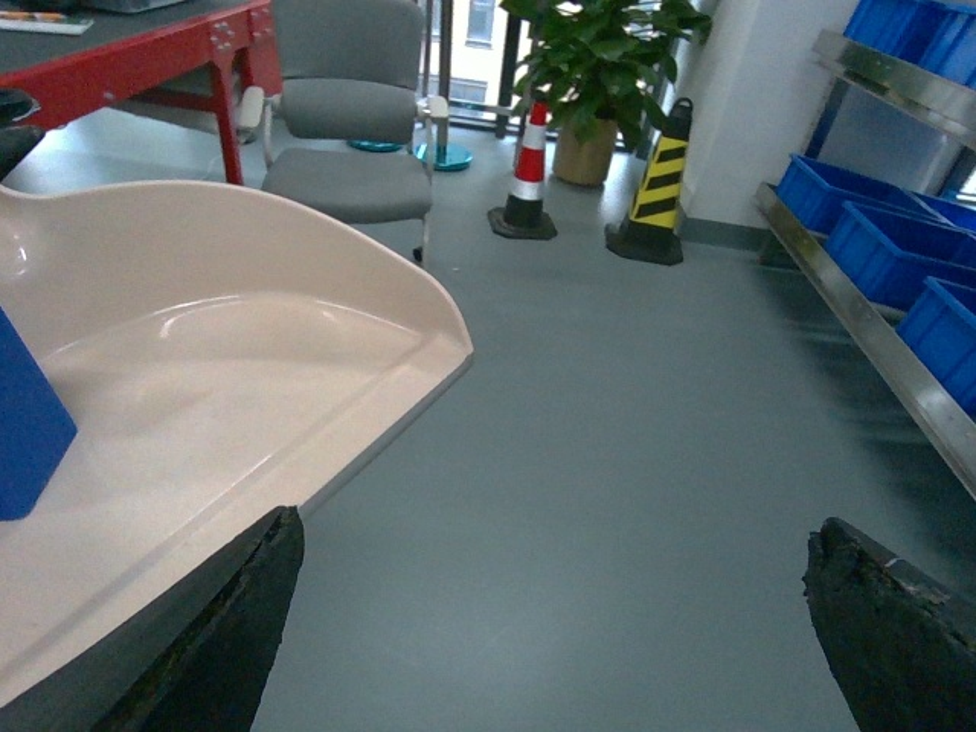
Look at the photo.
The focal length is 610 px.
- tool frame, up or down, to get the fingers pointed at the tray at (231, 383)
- down
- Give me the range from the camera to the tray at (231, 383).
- about 0.268 m
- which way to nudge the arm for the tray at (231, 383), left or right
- left
